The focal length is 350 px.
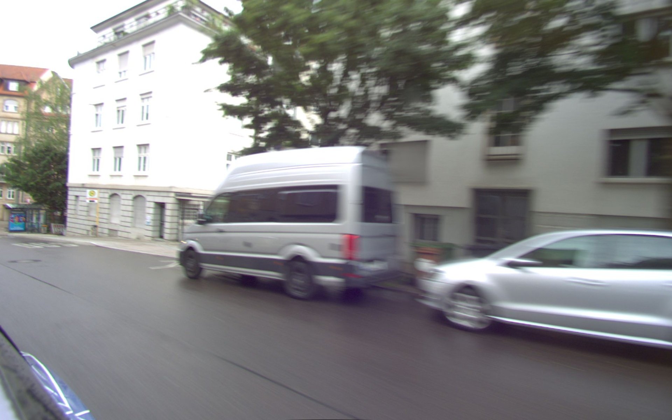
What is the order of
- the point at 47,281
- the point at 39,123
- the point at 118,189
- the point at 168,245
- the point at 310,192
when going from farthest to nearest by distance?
the point at 39,123, the point at 118,189, the point at 168,245, the point at 47,281, the point at 310,192

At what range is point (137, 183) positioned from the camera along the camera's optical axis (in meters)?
24.1

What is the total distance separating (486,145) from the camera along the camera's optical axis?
1089 centimetres

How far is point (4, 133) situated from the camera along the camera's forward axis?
185 feet

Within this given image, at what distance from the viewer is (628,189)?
8821mm

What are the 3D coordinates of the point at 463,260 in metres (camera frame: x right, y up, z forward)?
(1.89, -0.72, 4.98)

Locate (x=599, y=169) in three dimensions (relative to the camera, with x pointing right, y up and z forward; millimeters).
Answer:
(7053, 1015, 9185)

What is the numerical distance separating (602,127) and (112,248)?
778 inches

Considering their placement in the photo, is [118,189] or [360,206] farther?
[118,189]

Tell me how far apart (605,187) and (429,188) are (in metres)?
4.70

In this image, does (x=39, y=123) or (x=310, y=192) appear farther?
(x=39, y=123)

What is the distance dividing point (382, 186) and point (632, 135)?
724 centimetres

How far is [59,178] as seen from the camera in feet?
112

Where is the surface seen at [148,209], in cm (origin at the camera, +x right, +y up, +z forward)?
(-1209, -4, 2311)

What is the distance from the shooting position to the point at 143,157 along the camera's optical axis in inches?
952

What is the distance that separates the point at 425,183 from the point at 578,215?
4.35 metres

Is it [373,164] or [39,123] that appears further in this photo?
[39,123]

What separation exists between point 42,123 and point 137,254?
2939 cm

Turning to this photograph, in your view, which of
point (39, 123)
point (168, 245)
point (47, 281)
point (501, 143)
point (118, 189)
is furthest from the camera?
point (39, 123)

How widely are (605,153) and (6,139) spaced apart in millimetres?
76658

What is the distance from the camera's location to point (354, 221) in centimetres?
592

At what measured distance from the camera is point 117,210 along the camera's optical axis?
84.9 ft

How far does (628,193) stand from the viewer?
8830 millimetres
